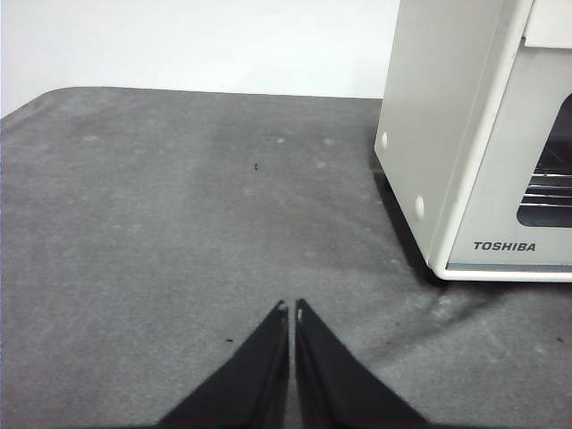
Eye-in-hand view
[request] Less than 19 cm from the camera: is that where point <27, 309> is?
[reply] no
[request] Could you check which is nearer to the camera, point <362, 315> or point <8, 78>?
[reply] point <362, 315>
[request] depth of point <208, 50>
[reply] 65.6 cm
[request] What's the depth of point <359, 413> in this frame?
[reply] 6.7 cm
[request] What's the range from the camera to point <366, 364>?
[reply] 24.9 cm
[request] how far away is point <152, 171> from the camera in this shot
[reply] 44.9 cm
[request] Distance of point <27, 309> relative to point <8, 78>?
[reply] 56.5 cm
